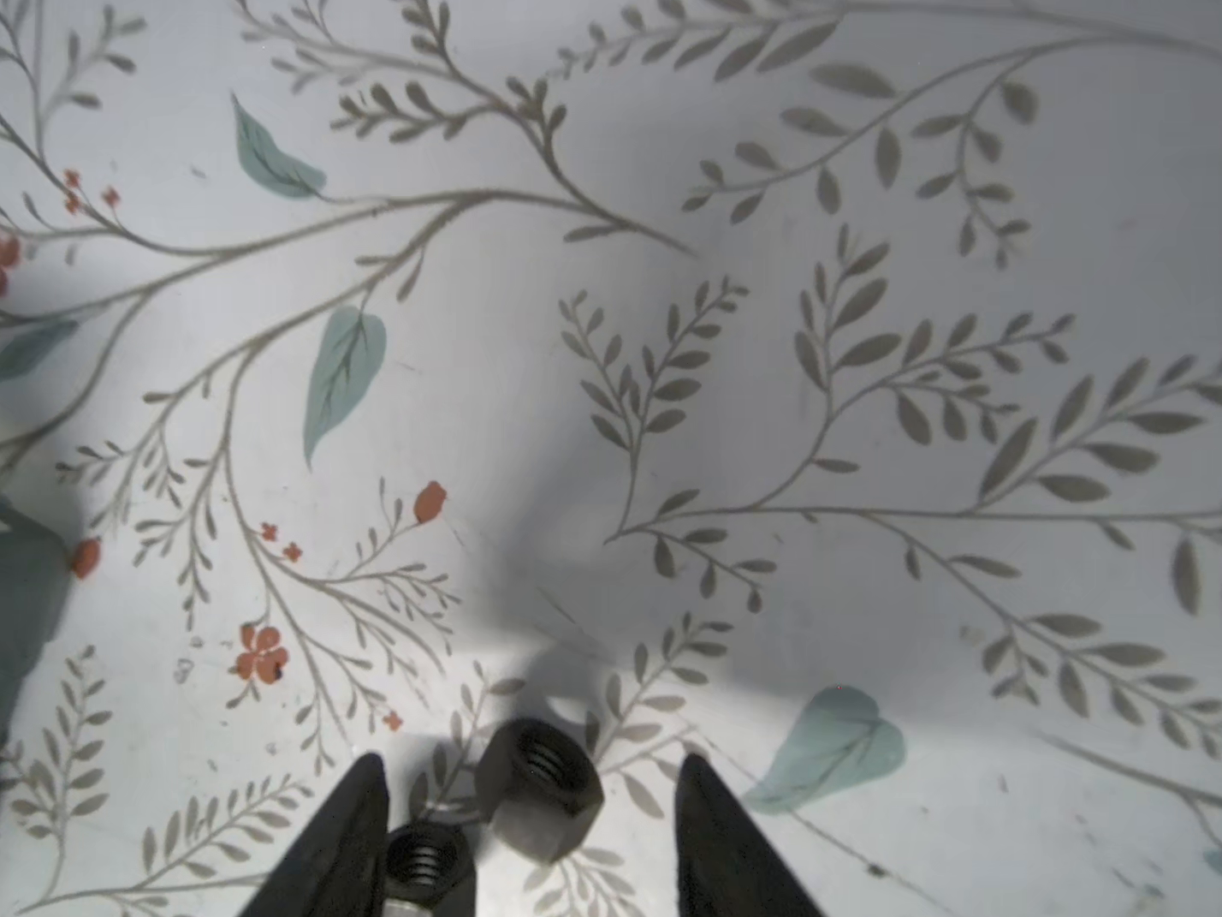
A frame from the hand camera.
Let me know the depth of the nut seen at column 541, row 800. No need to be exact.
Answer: 10 centimeters.
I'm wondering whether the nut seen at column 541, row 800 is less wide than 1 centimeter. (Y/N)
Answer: N.
